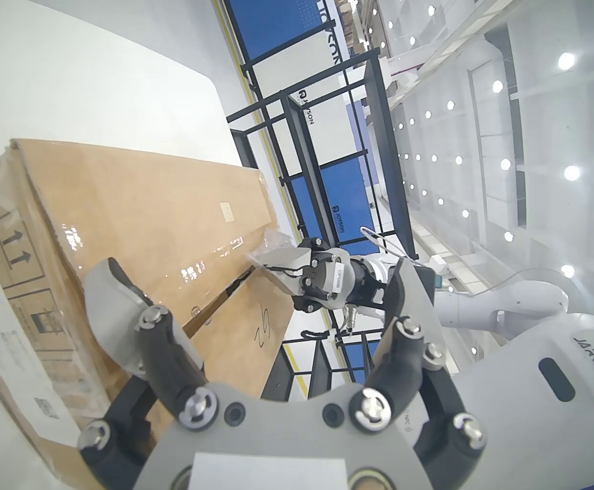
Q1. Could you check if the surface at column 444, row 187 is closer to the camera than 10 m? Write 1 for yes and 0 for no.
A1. 1

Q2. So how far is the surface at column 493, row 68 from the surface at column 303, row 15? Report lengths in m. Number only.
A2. 3.44

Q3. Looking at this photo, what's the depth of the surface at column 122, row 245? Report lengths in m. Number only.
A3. 0.12

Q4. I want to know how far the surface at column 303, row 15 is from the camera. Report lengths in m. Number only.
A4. 2.41

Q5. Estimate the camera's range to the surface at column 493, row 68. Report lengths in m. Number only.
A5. 3.68

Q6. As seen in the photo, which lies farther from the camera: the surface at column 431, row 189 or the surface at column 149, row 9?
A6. surface at column 431, row 189

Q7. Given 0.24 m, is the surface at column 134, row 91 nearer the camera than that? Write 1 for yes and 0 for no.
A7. 0

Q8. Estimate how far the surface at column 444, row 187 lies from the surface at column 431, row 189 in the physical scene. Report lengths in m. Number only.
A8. 0.34

